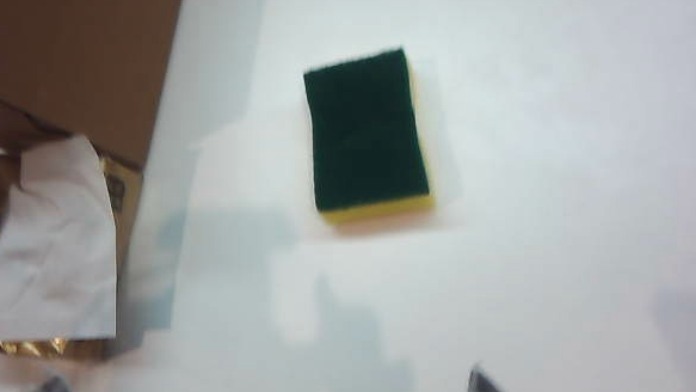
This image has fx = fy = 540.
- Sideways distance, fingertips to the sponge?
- Right: 1.3 inches.
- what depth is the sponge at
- 13.1 inches.
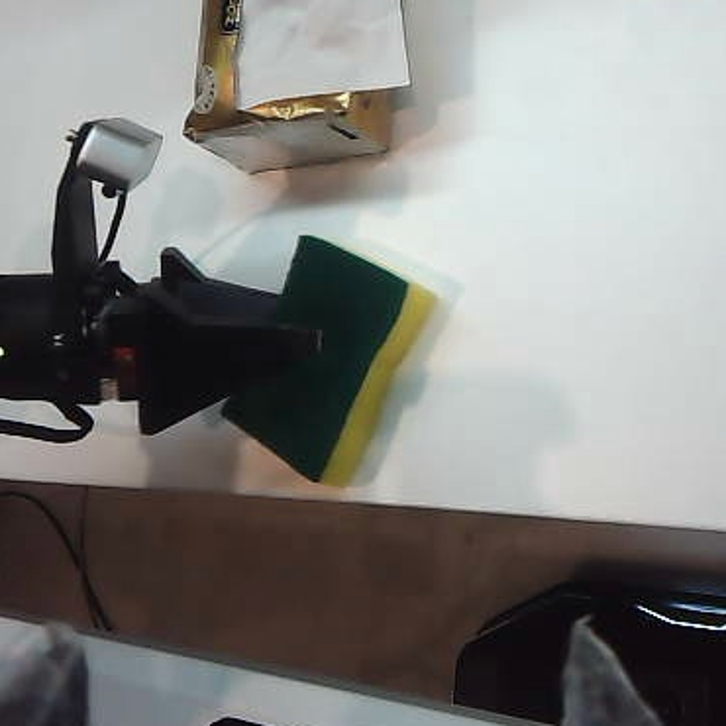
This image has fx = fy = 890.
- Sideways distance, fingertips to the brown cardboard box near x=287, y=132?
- Left: 2.4 inches.
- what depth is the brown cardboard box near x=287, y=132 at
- 17.6 inches.
